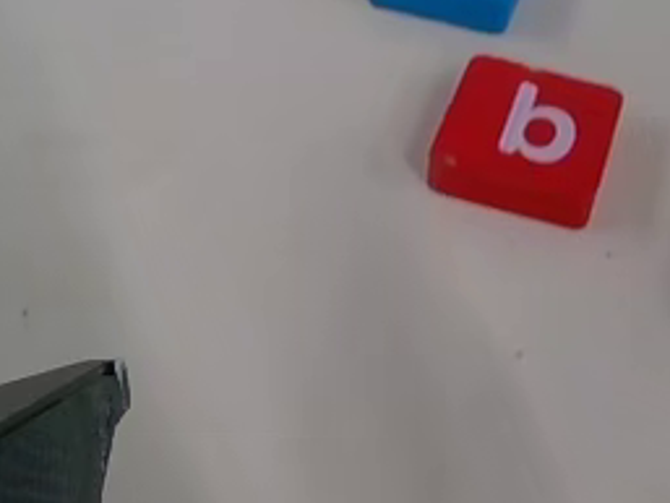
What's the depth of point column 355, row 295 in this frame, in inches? Point column 355, row 295 sits about 7 inches away.
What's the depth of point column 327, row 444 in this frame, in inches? Point column 327, row 444 sits about 6 inches away.
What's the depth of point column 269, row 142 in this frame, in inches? Point column 269, row 142 sits about 8 inches away.
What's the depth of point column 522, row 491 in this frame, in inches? Point column 522, row 491 sits about 6 inches away.
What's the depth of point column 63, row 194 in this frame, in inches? Point column 63, row 194 sits about 8 inches away.
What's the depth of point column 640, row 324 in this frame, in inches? Point column 640, row 324 sits about 7 inches away.
